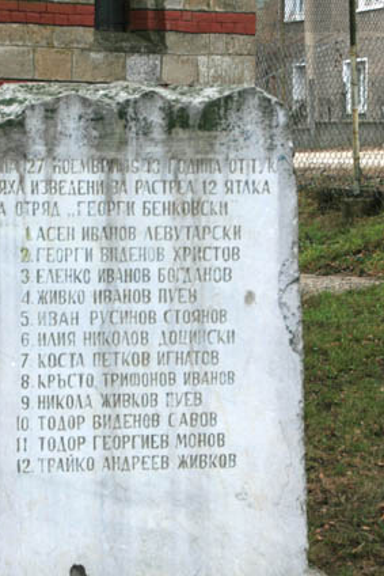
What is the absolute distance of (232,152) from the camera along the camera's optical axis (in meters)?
4.45

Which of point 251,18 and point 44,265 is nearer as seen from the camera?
point 44,265

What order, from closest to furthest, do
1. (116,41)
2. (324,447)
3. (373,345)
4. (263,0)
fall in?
(324,447) < (373,345) < (116,41) < (263,0)

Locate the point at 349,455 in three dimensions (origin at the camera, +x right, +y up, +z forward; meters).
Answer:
(0.88, -0.94, 7.35)

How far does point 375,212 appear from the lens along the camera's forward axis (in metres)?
15.5

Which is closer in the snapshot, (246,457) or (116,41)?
(246,457)

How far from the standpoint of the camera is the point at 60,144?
434cm

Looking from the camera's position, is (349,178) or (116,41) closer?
(116,41)

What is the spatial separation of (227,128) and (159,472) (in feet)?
3.92

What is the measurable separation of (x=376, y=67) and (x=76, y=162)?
26.7 metres

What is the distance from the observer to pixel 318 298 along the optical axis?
1190 cm

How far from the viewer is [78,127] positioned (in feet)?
14.3

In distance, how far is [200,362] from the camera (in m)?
4.47

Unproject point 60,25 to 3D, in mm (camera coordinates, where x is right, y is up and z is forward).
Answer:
(-1237, 2467, 12260)

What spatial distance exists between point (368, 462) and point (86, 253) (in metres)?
3.31

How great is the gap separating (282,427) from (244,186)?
2.75ft

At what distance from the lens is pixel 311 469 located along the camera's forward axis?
7150 mm

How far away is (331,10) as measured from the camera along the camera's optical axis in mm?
34832

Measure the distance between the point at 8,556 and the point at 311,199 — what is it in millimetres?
12413

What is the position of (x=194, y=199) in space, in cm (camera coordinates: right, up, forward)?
(1, 30, 444)

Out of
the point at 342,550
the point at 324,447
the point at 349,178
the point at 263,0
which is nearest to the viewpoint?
the point at 342,550

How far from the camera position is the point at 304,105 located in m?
23.4

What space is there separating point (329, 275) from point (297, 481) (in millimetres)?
9247
